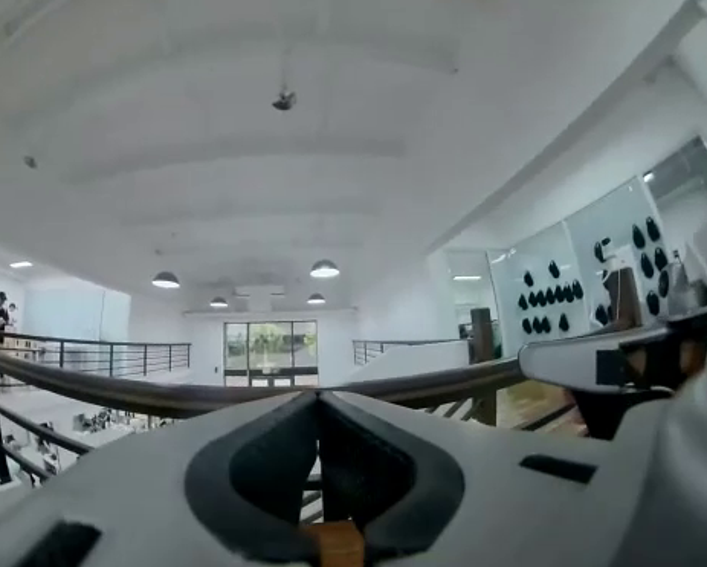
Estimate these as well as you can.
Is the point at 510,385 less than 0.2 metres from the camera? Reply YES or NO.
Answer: NO.
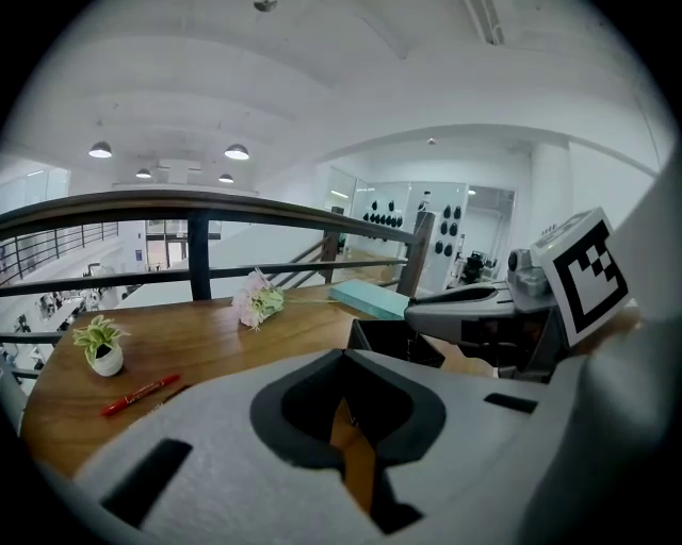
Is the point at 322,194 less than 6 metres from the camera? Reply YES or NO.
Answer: YES.
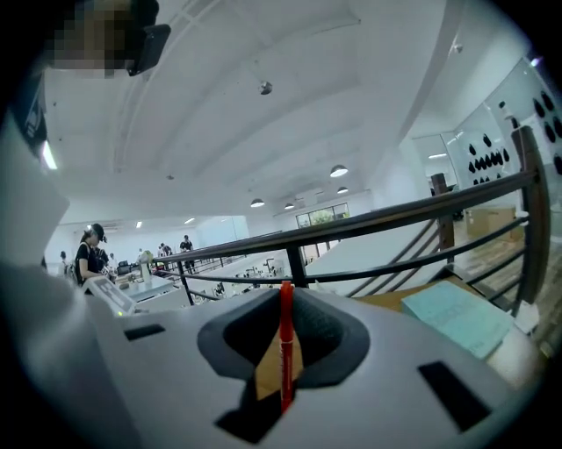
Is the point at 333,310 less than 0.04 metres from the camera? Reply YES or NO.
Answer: NO.
